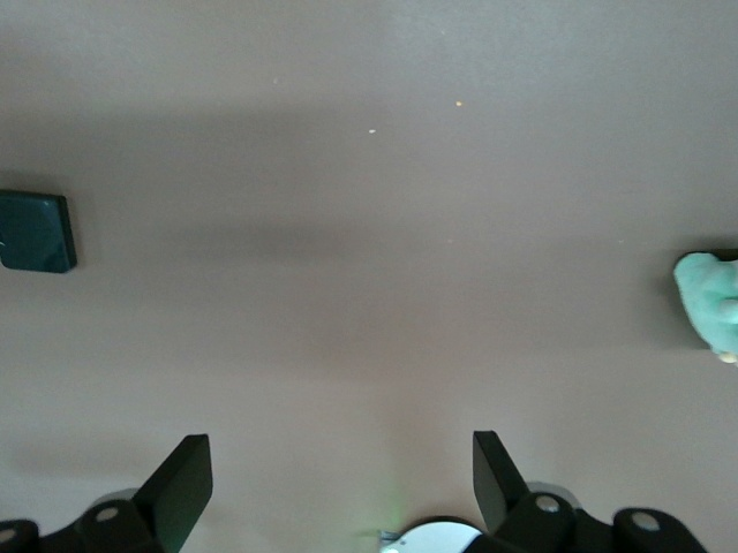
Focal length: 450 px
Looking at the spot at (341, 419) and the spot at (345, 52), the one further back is the spot at (341, 419).
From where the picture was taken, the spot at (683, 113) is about 409 mm away.
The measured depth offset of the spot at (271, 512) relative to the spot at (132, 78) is 249 mm.
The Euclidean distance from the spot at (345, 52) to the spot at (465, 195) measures 174 mm.
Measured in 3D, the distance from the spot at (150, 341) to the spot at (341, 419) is 253 mm.
